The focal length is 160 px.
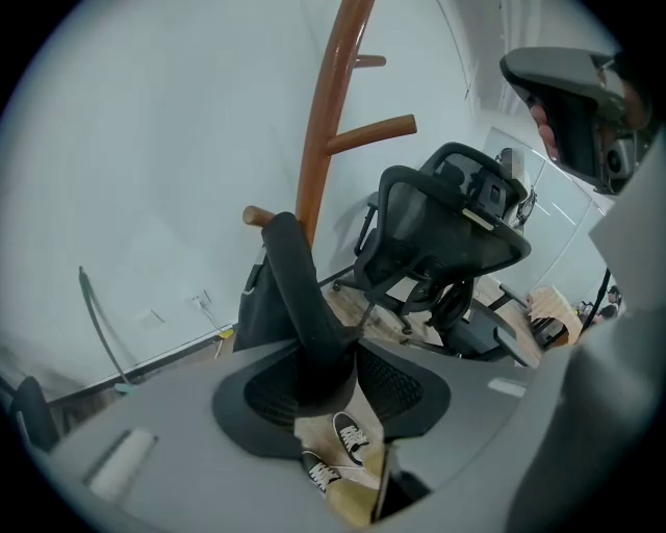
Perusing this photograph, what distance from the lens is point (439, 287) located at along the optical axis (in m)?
0.65

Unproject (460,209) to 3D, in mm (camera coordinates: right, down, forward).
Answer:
(293, -127, 295)

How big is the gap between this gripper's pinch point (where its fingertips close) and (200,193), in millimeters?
492

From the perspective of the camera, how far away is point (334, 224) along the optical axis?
80.1 centimetres

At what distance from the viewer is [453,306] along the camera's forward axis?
741 mm

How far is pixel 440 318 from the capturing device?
79.8 cm

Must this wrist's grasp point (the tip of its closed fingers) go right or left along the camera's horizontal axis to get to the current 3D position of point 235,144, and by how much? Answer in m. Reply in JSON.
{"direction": "left", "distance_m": 0.265}

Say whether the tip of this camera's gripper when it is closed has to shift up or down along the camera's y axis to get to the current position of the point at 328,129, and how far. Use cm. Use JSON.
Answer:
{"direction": "up", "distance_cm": 19.3}

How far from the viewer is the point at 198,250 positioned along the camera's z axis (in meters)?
0.41

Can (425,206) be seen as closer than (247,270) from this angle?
Yes

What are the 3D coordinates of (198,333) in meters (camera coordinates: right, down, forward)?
(-0.641, 0.328, 0.573)

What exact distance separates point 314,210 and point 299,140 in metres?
0.40

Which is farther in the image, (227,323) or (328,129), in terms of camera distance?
(227,323)

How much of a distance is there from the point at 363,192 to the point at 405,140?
446mm

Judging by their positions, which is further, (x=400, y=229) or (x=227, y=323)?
(x=227, y=323)

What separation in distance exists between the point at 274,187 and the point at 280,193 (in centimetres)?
3.2

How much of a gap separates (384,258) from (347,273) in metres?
0.54

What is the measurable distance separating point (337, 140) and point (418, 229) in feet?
1.42

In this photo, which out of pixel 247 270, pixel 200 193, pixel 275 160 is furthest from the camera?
pixel 247 270

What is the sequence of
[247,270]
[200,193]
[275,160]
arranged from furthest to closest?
[247,270] > [275,160] > [200,193]

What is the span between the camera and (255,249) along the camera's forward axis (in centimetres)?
56.8

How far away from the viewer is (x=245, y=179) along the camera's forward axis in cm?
39.3

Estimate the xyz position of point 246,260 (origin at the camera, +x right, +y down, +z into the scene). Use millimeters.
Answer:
(-342, -15, 569)

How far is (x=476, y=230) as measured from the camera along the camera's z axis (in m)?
0.34

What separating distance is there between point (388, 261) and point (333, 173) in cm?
44.2

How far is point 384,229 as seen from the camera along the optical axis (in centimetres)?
54.5

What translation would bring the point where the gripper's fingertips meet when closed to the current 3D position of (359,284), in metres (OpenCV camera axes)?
(0.122, 0.048, 0.669)
